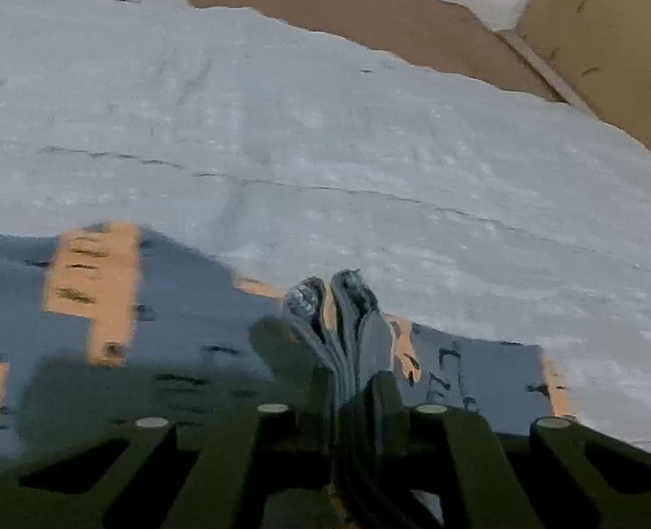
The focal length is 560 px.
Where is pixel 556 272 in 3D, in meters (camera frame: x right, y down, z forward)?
(0.179, 0.006, 0.410)

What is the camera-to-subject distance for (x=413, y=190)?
417 millimetres

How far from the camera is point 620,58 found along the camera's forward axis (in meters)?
1.01

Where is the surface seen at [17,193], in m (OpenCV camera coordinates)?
(-0.176, -0.040, 0.285)

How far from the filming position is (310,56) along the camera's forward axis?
0.52 meters

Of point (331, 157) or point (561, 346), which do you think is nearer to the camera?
point (561, 346)

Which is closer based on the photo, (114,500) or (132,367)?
(114,500)

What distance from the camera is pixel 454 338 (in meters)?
0.31

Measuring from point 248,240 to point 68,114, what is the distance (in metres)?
0.17

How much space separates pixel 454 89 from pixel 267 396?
0.46m

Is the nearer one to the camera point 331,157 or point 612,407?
point 612,407

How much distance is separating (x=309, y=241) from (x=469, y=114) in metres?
0.30

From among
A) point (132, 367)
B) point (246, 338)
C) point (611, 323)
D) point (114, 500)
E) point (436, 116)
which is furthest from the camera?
point (436, 116)

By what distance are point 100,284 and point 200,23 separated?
372 millimetres

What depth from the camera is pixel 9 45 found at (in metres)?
0.39

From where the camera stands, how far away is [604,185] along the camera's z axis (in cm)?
56.9

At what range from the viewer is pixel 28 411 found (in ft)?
0.63

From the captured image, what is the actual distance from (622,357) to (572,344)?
47mm

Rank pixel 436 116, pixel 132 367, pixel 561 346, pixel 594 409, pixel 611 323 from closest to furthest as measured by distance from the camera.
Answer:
pixel 132 367
pixel 594 409
pixel 561 346
pixel 611 323
pixel 436 116

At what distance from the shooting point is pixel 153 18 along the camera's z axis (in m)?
0.50

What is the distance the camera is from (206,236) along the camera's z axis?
314 mm

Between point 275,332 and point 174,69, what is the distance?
28.2 centimetres

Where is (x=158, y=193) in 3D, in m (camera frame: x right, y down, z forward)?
(-0.102, -0.043, 0.330)
